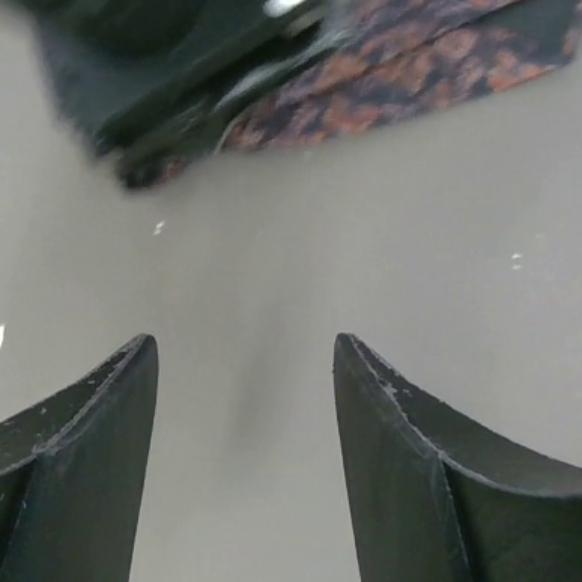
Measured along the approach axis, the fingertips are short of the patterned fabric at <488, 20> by 202mm.
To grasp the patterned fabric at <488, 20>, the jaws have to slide right.
